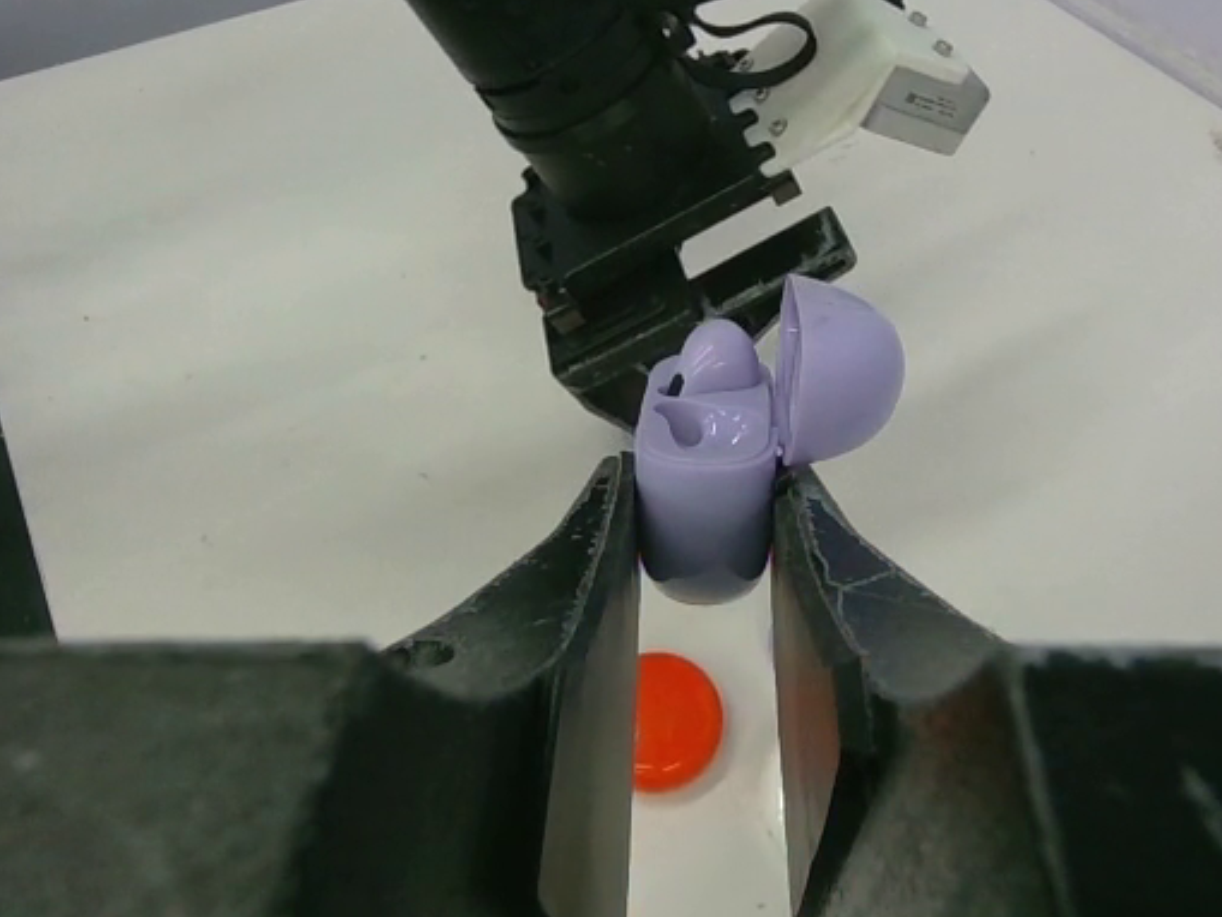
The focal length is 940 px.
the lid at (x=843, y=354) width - 1.8 centimeters
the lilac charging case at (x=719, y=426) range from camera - 13.5 centimeters
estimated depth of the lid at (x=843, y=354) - 12.8 centimeters
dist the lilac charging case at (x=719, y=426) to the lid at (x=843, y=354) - 2.1 centimeters
